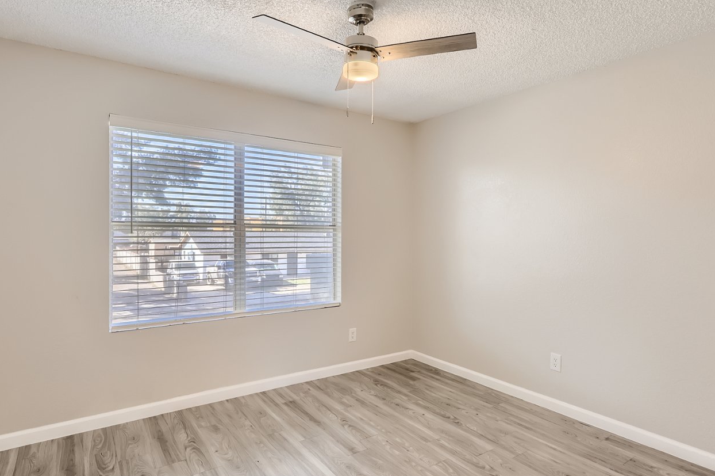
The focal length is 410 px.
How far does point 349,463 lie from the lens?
2353mm

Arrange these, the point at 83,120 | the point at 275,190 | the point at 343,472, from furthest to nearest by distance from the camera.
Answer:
1. the point at 275,190
2. the point at 83,120
3. the point at 343,472

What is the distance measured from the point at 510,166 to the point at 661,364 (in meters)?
1.73

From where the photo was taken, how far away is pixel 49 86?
264 centimetres

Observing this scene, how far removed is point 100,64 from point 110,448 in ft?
7.93

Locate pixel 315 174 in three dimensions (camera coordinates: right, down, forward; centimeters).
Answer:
(-37, -57, 374)

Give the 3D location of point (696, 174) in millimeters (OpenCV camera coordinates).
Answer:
(1948, -363, 2290)

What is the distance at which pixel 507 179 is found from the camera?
337 centimetres

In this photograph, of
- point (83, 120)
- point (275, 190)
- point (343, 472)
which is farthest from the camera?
point (275, 190)

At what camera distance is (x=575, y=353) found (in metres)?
2.89

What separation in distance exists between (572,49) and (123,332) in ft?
11.3

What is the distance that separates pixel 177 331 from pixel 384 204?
217cm

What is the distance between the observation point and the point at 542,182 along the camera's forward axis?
3112 mm

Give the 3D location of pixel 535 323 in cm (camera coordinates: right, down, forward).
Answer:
(139, 66, 315)

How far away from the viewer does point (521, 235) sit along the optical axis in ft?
10.7

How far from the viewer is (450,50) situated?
1947mm

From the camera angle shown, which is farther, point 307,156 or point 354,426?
point 307,156

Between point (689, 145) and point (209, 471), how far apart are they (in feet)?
10.7

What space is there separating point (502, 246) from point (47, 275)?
3.24 m

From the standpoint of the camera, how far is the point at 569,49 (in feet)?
8.20

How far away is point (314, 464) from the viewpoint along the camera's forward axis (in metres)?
2.35

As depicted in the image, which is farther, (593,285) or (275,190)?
(275,190)
